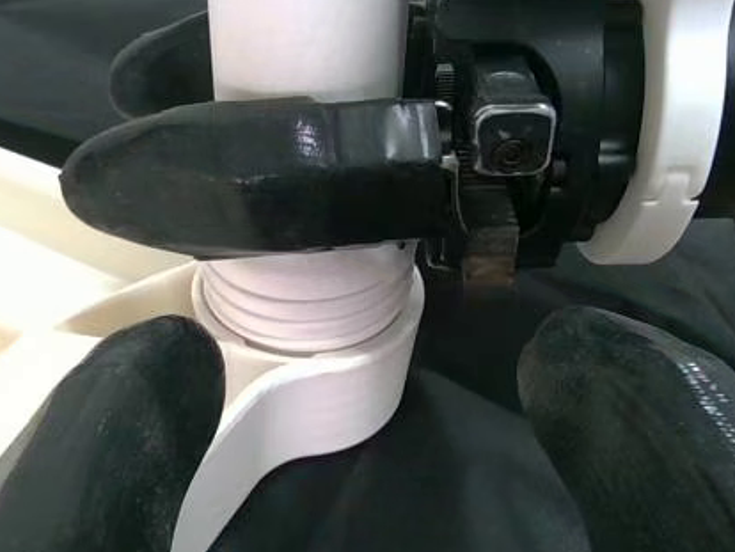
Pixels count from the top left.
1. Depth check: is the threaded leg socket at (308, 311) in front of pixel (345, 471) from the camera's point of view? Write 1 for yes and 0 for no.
1
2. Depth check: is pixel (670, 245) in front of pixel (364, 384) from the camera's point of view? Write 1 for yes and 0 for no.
1
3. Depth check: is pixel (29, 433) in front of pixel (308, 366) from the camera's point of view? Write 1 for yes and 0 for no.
1
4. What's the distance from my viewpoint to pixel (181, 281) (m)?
0.161 metres.
